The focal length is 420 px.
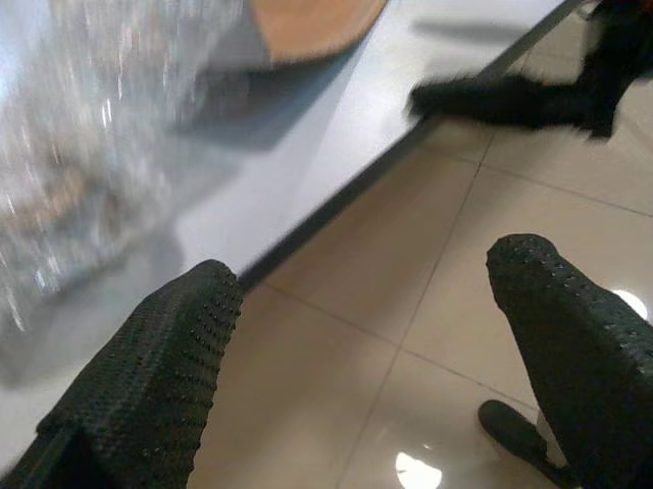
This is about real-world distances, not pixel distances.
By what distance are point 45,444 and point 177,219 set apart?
0.116m

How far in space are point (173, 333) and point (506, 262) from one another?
0.223 feet

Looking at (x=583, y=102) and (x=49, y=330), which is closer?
(x=49, y=330)

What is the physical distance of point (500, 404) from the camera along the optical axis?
71.5cm

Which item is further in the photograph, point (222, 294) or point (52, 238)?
point (52, 238)

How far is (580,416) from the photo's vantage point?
6.8 centimetres

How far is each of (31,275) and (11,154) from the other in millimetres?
41

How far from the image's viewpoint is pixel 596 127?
0.631 ft

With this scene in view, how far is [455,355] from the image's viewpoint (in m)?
0.787

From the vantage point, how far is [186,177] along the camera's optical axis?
17.0cm

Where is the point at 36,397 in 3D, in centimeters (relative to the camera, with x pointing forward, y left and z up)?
(12.9, 9.2, -4.8)

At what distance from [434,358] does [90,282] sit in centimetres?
73.1

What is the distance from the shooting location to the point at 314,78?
20.1 centimetres

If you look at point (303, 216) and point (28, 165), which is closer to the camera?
point (28, 165)

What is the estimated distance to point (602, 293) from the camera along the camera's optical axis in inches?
2.76

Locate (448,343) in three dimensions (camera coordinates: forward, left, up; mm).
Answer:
(797, -225, -191)

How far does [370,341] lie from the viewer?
80.9cm

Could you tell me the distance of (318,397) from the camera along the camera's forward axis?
2.550 feet

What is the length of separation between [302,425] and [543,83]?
0.724 metres

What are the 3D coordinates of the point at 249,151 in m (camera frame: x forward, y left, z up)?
(0.178, 0.035, 0.040)

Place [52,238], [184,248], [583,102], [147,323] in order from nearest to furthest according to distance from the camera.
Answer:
[147,323] → [52,238] → [184,248] → [583,102]

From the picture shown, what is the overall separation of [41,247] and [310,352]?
0.725 meters

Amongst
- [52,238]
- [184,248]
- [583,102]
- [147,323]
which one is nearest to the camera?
[147,323]
